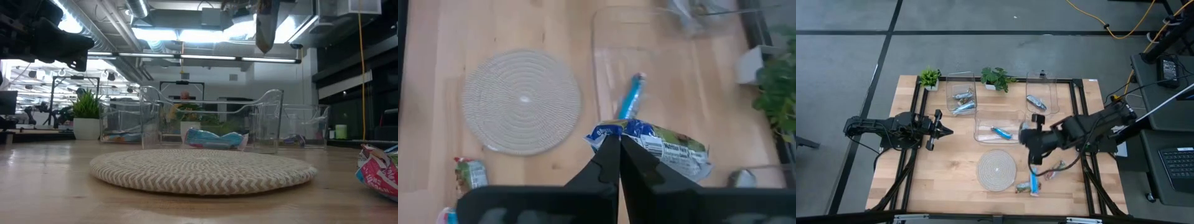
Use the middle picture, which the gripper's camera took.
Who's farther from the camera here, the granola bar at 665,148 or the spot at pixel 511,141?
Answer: The spot at pixel 511,141 is further away.
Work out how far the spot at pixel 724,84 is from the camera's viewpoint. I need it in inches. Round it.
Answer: Roughly 18 in from the viewpoint.
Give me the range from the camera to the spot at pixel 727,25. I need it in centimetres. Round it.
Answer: The depth is 48 cm.
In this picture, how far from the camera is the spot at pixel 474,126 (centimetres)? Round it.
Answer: It's roughly 33 cm from the lens.
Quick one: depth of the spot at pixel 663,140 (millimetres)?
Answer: I'd estimate 135 mm.
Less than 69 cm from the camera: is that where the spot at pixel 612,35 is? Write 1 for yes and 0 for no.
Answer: 1
